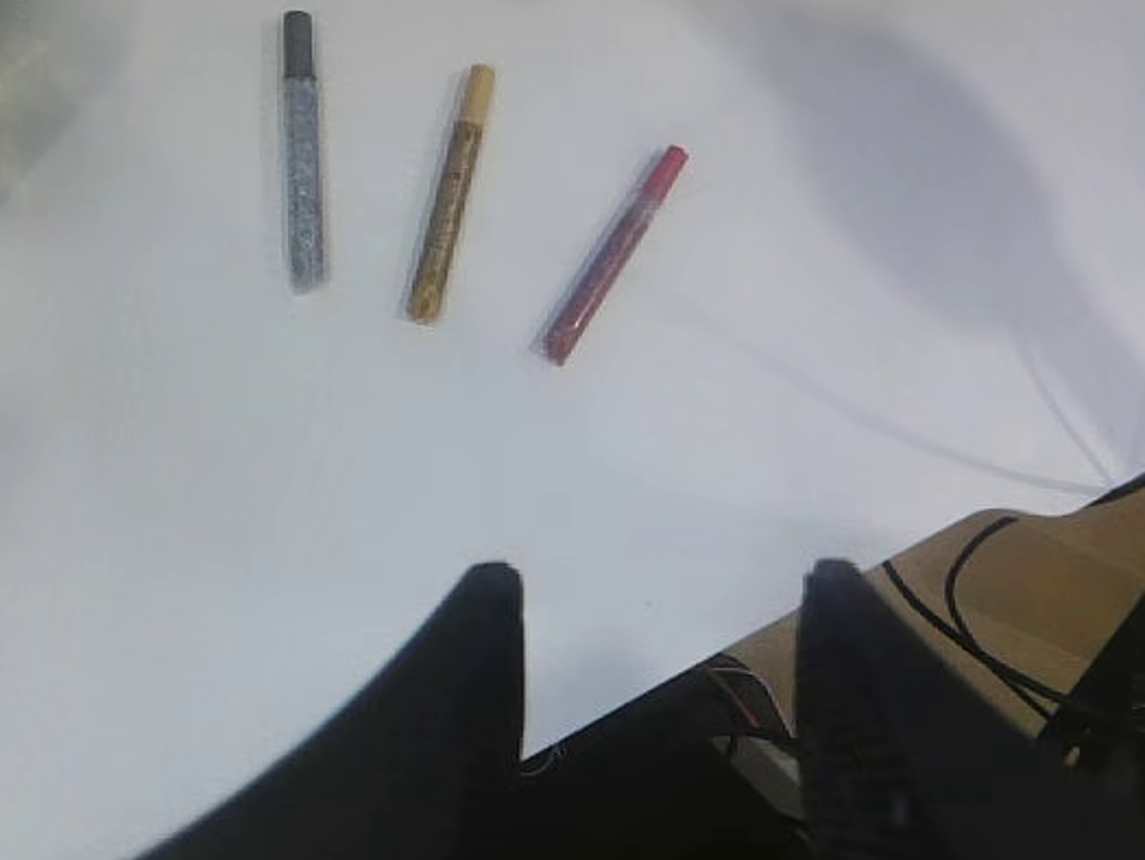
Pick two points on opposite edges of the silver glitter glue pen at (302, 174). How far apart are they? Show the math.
Physical size ≈ 12.9 cm
Endpoints: (297, 11), (307, 290)
Size in pixels = √((307 − 297)² + (290 − 11)²) = 279 px
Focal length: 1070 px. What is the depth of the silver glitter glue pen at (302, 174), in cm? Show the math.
Distance = focal length × physical size / size in pixels = 1070 × 12.9 / 279 = 49.5 cm
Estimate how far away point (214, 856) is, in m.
0.067
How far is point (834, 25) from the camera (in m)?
0.602
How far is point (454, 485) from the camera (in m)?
0.472
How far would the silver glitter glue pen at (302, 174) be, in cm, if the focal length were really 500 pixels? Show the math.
Distance = focal length × physical size / size in pixels = 500 × 12.9 / 279 = 23.1 cm
